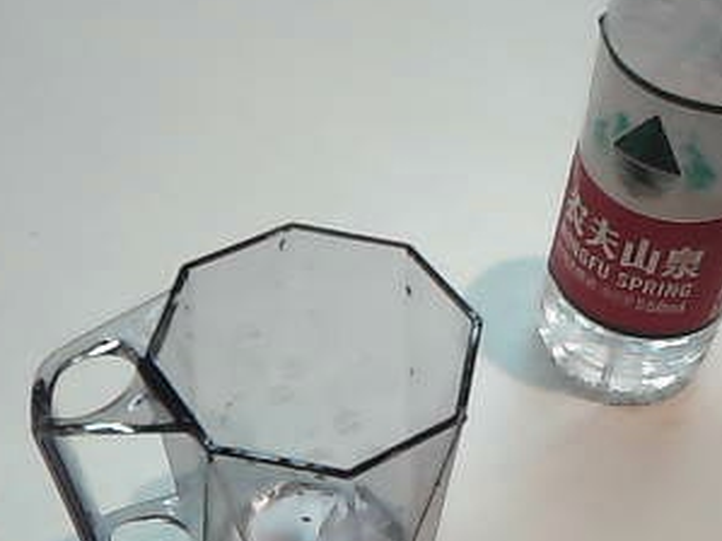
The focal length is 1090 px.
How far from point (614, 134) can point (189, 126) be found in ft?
0.710

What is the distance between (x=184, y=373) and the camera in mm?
266

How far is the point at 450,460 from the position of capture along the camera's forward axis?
10.35 inches

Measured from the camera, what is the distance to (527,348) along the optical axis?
15.72 inches

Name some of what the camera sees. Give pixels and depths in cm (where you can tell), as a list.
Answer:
- mug [283,435]: 31.8 cm
- mineral water bottle [694,124]

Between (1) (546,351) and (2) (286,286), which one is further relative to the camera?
(1) (546,351)

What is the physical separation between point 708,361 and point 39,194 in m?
0.266

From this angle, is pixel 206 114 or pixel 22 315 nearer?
pixel 22 315

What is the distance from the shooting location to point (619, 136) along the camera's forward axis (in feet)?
1.049

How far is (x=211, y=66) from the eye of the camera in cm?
51.1

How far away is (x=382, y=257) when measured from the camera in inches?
11.00

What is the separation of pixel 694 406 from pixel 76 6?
34.0cm

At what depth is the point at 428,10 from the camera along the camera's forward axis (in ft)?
1.820

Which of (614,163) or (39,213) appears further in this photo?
(39,213)

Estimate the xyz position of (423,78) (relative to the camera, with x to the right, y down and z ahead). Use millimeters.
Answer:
(29, -87, 515)

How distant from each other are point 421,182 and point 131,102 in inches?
5.16

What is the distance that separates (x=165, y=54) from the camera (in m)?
0.515

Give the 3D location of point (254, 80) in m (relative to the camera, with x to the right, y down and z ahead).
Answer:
(-0.047, -0.084, 0.505)
